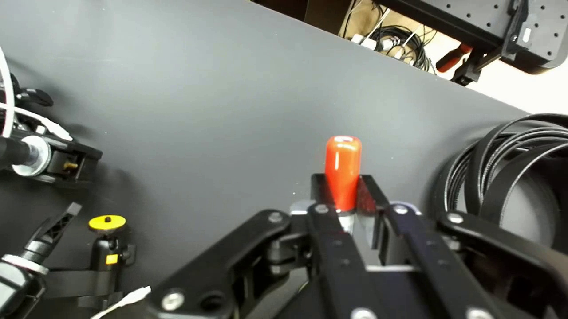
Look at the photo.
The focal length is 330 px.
Q1. Range to the point @ 343,164, in centimeters?
A1. 16.3

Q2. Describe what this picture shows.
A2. A black gripper holds a red-orange object over a dark grey table, with black coiled straps on the right and small mounts and cables on the left.

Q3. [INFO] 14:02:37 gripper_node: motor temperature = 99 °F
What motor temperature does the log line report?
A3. The log line reports a motor temperature of 99 °F.

Q4. Looking at this photo, what's the depth of the surface at 493,122, in centimeters?
A4. 42.3

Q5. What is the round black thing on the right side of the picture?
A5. It is a coil of black straps or flat cable.

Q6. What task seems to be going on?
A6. Gripping an object at a table.

Q7. I'm wondering how far the point @ 343,164 is from the surface at 553,242. Answer in centimeters.
A7. 39.7

